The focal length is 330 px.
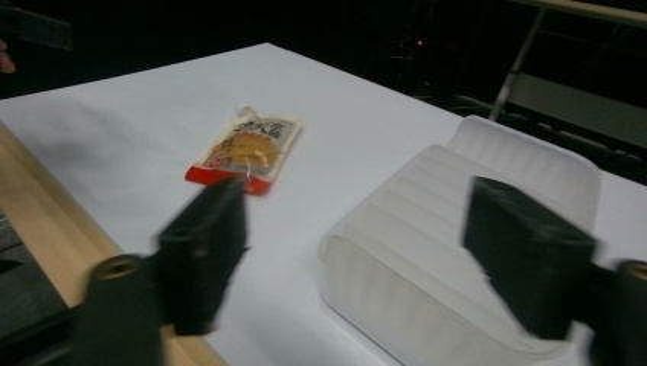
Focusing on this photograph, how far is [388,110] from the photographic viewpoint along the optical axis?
53.9cm

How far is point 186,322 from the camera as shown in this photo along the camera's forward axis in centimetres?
7.1

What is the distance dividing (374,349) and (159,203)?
0.238 m

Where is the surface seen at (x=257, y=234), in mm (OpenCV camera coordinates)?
(-61, 48, 307)

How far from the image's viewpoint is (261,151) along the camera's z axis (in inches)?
15.03

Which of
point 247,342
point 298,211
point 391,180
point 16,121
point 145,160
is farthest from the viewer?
point 16,121

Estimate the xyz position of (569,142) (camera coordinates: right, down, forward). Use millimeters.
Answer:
(1392, -226, 1855)

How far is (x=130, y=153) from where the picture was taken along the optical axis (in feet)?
1.258

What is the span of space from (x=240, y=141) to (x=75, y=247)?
191mm

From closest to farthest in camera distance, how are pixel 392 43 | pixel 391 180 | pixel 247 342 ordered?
pixel 247 342 → pixel 391 180 → pixel 392 43

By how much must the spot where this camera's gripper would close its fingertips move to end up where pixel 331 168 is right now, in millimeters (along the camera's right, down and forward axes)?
(2, -23, 286)

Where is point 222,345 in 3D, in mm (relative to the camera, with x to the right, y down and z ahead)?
(-69, 112, 226)

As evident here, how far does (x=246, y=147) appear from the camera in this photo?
0.384 m

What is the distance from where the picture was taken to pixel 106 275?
0.213ft

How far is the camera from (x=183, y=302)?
0.070 m

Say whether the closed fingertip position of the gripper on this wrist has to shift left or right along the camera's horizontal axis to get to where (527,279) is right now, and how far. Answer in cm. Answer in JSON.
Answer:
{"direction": "right", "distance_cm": 3.5}

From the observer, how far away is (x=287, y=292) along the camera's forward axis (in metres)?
0.263

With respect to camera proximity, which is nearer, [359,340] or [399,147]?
[359,340]

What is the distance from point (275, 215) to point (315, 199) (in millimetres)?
48

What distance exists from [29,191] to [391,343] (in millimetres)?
383

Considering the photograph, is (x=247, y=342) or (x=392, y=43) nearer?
(x=247, y=342)

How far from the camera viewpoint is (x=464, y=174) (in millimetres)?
332

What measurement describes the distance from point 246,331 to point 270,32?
1.473 meters

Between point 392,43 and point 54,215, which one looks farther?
point 392,43

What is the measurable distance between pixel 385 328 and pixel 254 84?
0.467 m

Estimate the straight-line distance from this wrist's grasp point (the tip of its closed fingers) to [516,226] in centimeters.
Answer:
5.2

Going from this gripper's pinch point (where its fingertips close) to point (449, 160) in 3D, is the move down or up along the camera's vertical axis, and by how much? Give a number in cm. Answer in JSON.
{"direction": "up", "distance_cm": 2.9}
